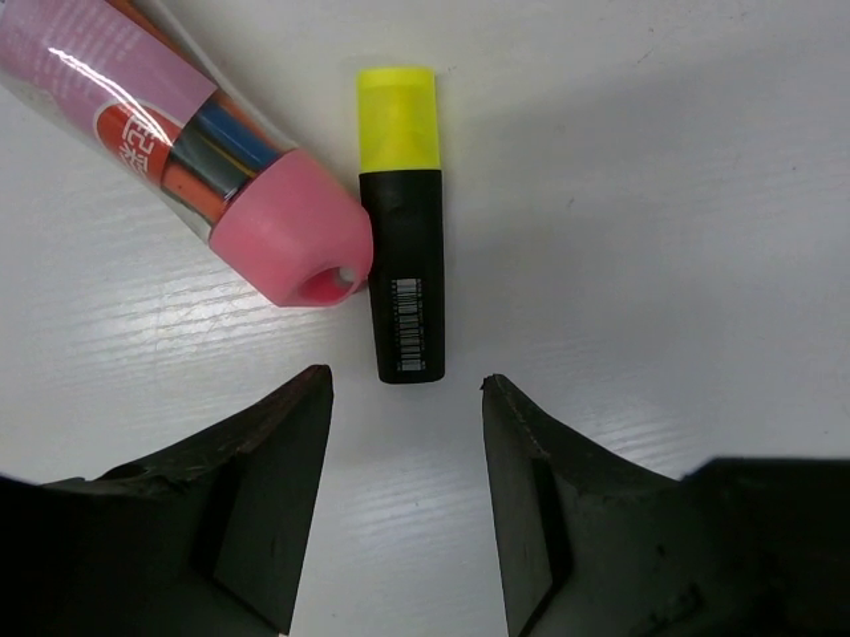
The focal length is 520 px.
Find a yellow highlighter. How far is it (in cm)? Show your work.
Location: (396, 98)
Edge pixels: (397, 67), (407, 383)
Apparent size = √((407 - 397)² + (383 - 67)²) = 316 px
Actual size ≈ 10.4 cm
Distance from the camera = focal length · actual size / apparent size = 520 · 10.4 / 316 = 17.1 cm
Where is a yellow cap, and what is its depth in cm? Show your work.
Location: (400, 136)
Edge pixels: (396, 68), (401, 169)
Apparent size = √((401 - 396)² + (169 - 68)²) = 101 px
Actual size ≈ 3.2 cm
Distance from the camera = focal length · actual size / apparent size = 520 · 3.2 / 101 = 16.5 cm
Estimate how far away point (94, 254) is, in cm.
18.3
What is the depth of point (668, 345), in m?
0.196
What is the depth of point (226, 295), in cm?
18.7
